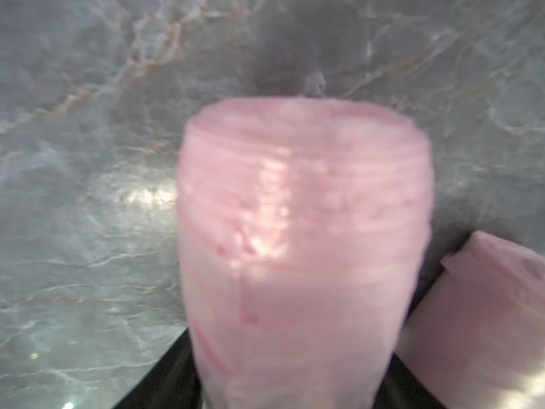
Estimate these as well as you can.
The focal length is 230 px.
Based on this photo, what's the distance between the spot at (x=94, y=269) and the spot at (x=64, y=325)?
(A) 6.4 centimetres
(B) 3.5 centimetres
B
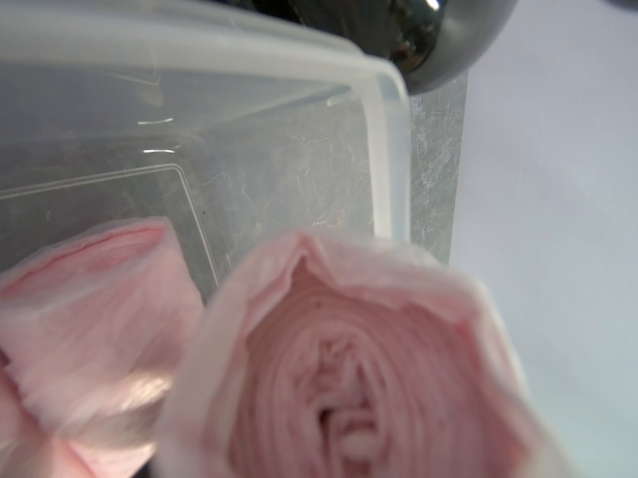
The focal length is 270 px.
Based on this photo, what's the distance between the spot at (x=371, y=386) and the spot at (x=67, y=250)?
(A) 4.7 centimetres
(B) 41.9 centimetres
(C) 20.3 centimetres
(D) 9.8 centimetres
D
